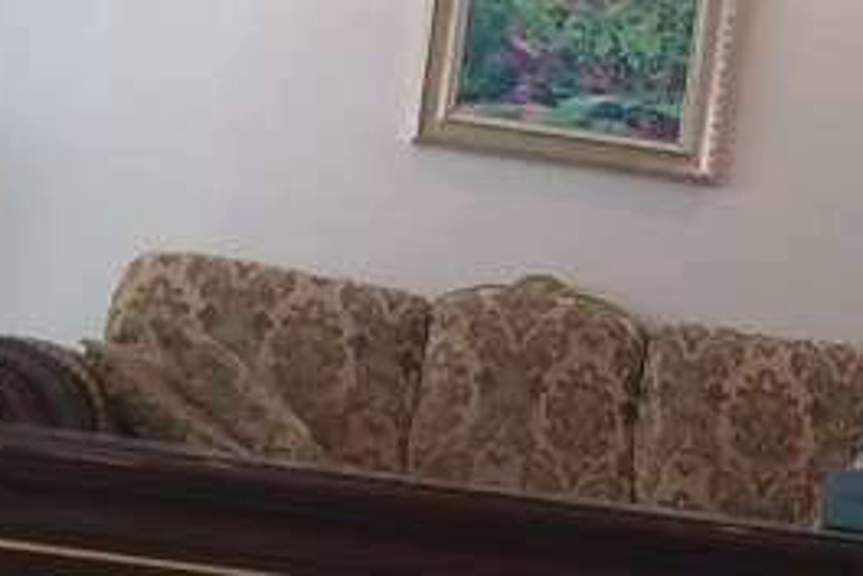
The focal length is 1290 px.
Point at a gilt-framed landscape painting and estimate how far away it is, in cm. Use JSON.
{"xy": [583, 31], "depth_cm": 340.8}
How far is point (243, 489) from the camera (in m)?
1.217
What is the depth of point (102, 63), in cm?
335.1
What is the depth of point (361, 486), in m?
1.191
